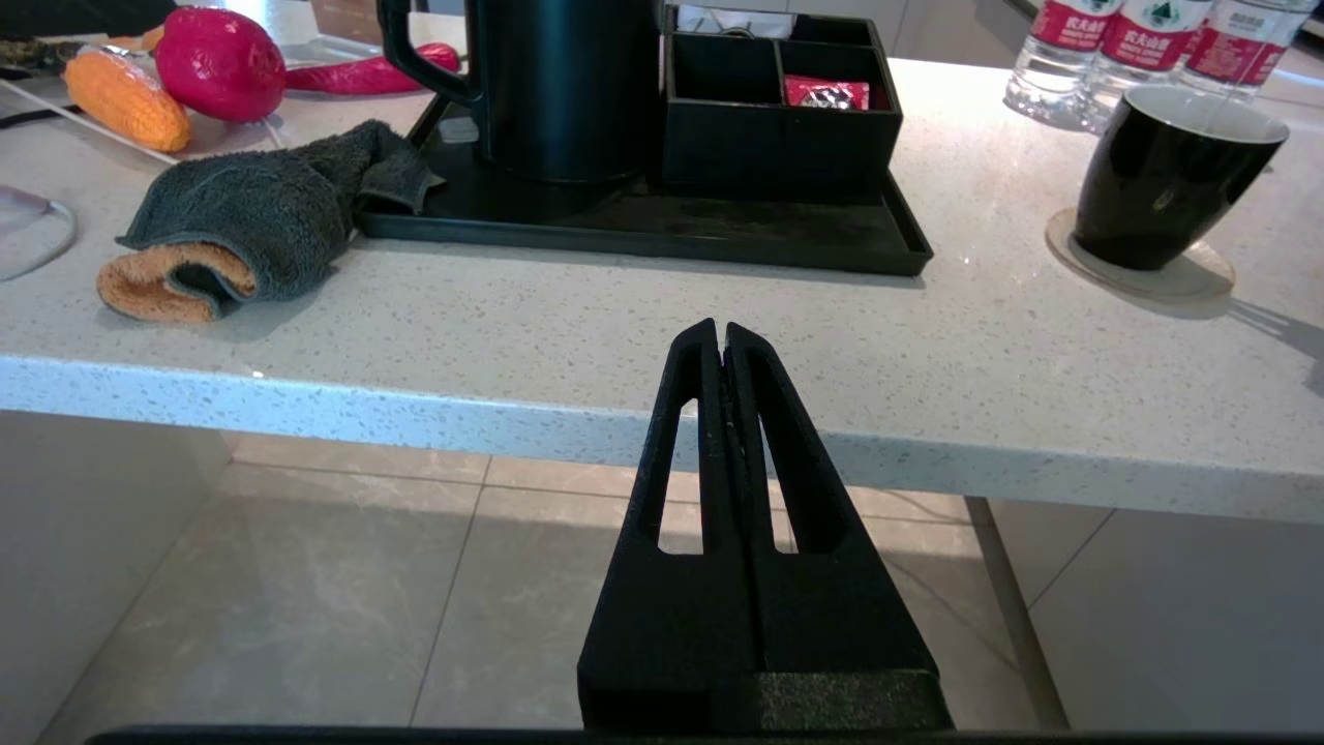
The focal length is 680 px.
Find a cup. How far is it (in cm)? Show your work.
Location: (1163, 186)
Endpoints: (1124, 269), (1218, 92)
Apparent size = √((1218 - 1124)² + (269 - 92)²) = 200 px
True size ≈ 12.7 cm
Distance = focal length · true size / apparent size = 680 · 12.7 / 200 = 43.2 cm
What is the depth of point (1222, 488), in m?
0.33
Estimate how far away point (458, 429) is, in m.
0.32
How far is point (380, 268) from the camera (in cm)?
38.2
